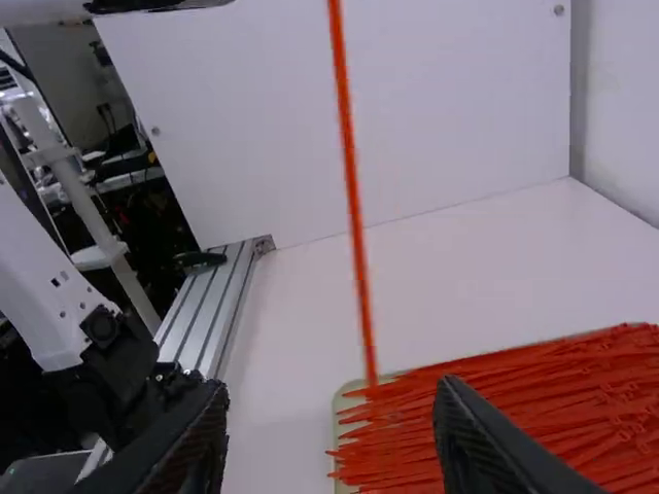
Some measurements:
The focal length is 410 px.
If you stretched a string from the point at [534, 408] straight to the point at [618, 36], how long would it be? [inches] 23.1 inches
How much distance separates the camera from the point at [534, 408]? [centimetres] 39.1 centimetres
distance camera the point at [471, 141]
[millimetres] 755 millimetres
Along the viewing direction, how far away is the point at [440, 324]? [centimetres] 53.2 centimetres
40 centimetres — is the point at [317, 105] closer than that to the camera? No
